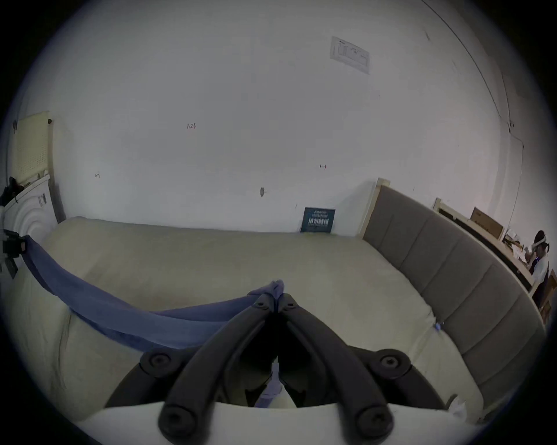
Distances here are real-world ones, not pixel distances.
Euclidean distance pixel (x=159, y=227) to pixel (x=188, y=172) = 287 millimeters
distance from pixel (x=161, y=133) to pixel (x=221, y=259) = 623 millimeters
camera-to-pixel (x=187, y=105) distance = 507 millimeters
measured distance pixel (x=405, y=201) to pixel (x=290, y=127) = 599 millimeters
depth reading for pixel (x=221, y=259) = 516 millimeters
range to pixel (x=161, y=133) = 544 millimeters
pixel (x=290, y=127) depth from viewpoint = 608 millimeters
